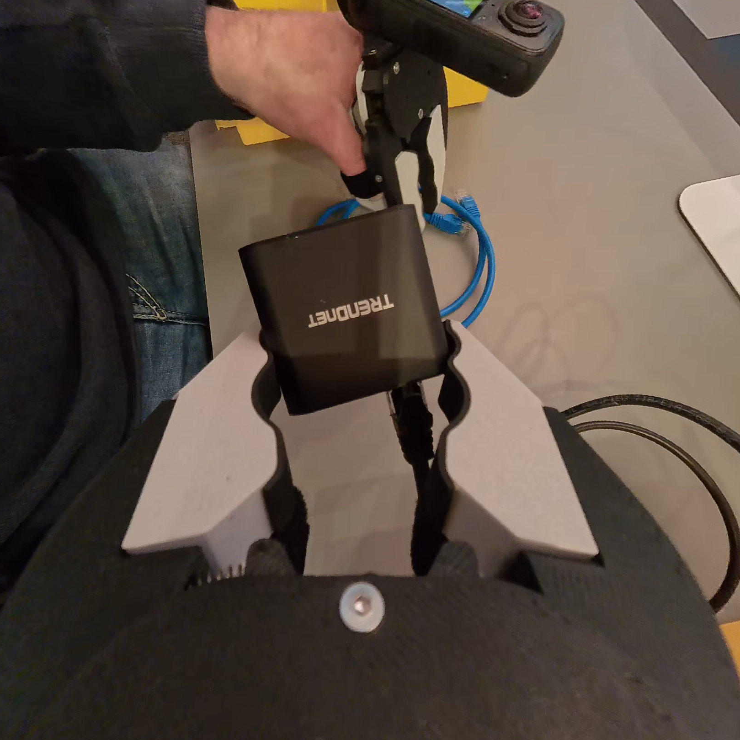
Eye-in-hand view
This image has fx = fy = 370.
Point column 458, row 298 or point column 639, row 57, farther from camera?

Point column 639, row 57.

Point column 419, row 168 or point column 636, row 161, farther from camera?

Point column 636, row 161.

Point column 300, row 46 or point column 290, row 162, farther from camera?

Point column 290, row 162.

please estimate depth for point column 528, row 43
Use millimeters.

It's about 172 millimetres away.

